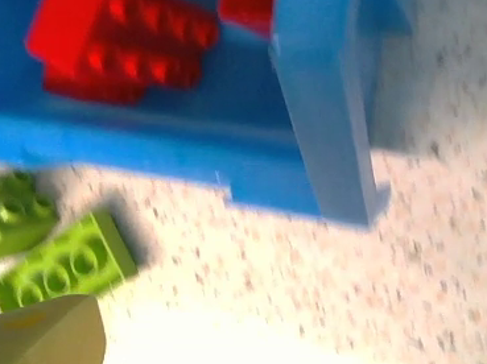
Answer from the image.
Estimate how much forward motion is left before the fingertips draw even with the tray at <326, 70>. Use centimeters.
0.6 centimeters
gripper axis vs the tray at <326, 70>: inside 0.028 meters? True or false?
false
